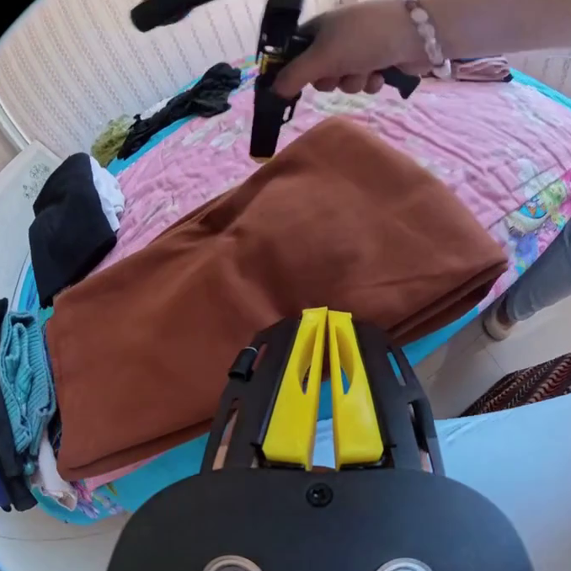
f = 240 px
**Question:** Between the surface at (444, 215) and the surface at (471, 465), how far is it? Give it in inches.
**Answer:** 8.4 in

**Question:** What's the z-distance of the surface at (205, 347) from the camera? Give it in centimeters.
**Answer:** 20.9 cm

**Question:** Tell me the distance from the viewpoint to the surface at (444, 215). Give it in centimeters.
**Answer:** 17.7 cm

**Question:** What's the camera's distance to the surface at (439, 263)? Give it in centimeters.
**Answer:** 16.5 cm

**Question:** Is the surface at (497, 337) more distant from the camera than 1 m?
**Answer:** no

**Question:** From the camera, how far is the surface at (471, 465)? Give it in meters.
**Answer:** 0.105 m

